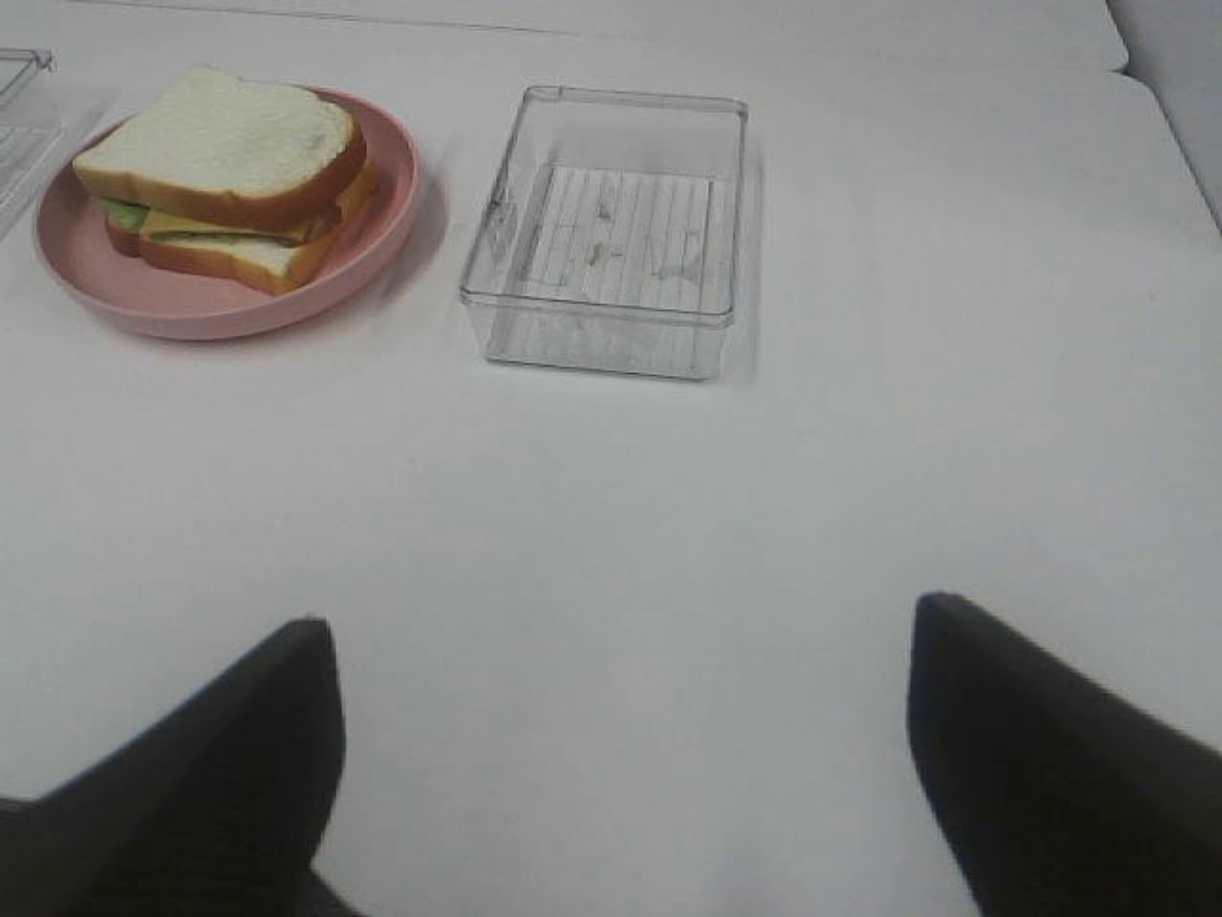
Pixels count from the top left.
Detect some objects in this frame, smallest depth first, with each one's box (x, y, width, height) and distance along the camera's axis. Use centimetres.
1. sandwich: [73, 65, 307, 229]; 49.6 cm
2. pink plate: [34, 90, 386, 250]; 52.1 cm
3. clear plastic container: [460, 86, 287, 292]; 55.1 cm
4. clear plastic container: [0, 48, 63, 189]; 62.1 cm

